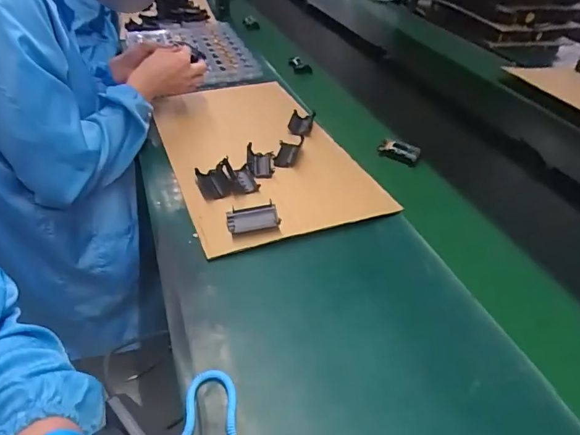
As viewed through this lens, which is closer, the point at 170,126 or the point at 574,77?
the point at 170,126

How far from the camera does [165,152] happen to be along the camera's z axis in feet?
2.54

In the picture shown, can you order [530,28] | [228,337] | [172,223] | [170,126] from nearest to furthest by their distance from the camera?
[228,337] < [172,223] < [170,126] < [530,28]

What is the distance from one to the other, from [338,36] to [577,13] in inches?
29.85

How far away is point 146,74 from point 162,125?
0.10 metres

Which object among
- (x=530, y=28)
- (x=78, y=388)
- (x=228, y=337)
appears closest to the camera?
(x=78, y=388)

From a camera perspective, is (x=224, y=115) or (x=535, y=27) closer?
(x=224, y=115)

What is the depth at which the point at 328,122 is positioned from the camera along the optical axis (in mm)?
1161

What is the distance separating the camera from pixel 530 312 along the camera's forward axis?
1.914 ft

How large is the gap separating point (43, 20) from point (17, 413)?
1.716 ft

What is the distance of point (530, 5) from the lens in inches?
54.33

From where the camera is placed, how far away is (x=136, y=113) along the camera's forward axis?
731 mm

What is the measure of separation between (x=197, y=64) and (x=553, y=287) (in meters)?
0.68

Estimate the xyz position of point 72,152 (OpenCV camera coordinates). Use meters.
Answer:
(-0.325, -0.097, 0.630)

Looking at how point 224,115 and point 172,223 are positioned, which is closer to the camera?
point 172,223

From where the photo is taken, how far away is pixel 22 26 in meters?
0.56

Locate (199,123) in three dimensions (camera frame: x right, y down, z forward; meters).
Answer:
(-0.172, -0.178, 0.816)

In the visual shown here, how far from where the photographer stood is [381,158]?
826mm

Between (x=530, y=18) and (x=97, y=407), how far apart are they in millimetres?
1544

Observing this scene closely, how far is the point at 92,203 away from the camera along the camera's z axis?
2.603ft

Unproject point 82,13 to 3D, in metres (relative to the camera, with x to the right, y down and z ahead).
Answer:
(-0.723, -0.709, 1.471)

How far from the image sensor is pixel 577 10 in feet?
4.73

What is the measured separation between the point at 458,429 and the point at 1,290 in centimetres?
42.7
